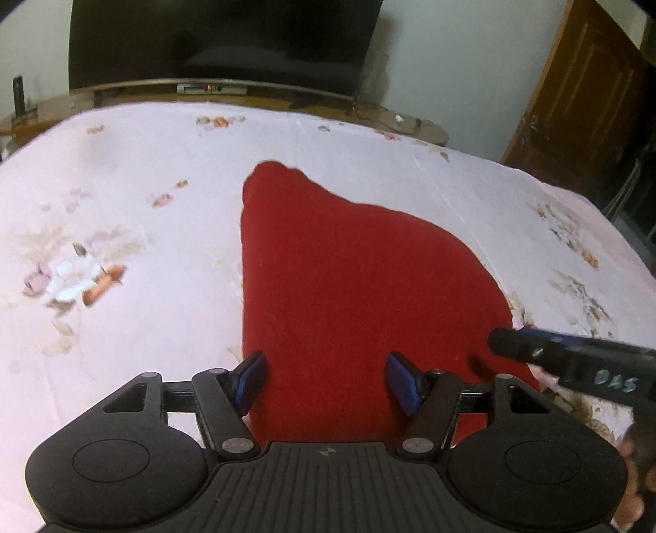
Where along the depth axis is the spot at pixel (219, 202), counting from the camera in millimetres? Roughly is fine. Leave out the unit.
335
What is the depth value of the spot at pixel (535, 420) in millimetres? Roughly is fine. Leave out the unit.
60
Could you work out the distance between the spot at pixel (319, 70) and the spot at pixel (464, 123) in millimetres? Roughly is fine. Leave out the unit.
858
300 mm: is the spot at pixel (156, 270) farther than that from the camera? (Y/N)
N.
